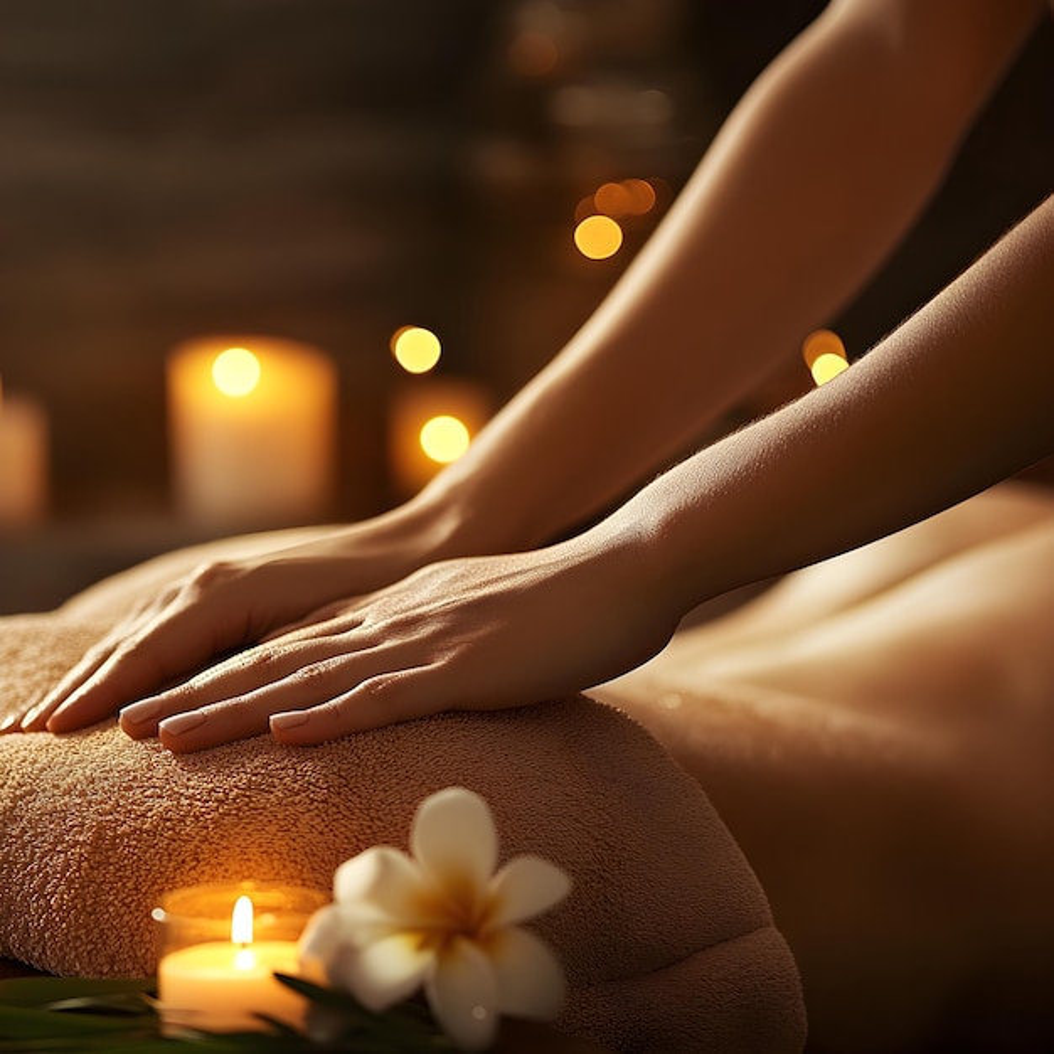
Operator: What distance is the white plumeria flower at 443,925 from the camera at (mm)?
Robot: 643 millimetres.
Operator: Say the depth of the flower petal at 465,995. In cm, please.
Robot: 63.2 centimetres.
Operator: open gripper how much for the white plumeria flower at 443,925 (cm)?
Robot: 6.4 centimetres.
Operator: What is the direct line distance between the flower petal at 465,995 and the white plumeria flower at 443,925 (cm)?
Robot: 2.2 centimetres.
